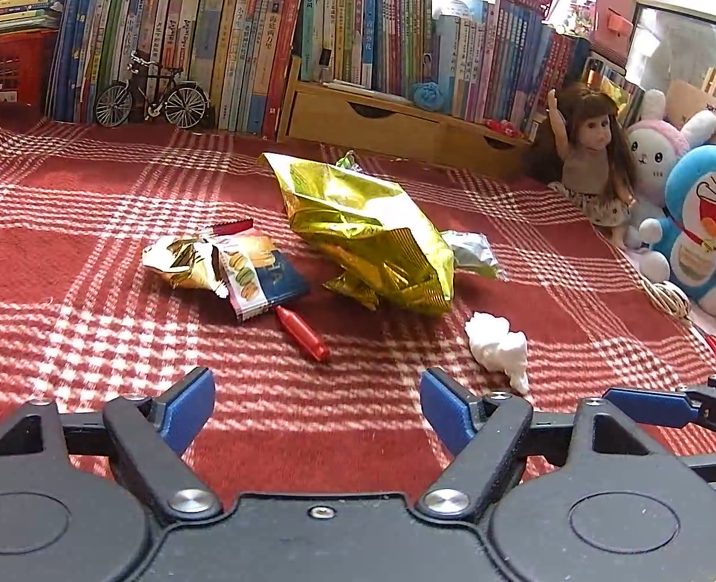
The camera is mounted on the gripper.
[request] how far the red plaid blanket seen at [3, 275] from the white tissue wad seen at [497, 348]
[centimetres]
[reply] 33.0
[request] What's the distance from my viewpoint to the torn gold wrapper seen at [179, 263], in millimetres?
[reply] 262
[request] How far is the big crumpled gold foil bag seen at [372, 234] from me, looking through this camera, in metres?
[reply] 0.268
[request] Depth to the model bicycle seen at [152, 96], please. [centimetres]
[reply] 53.8
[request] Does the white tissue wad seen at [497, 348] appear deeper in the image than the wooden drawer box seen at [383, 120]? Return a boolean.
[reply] False
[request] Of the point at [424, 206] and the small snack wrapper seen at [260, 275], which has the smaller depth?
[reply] small snack wrapper seen at [260, 275]
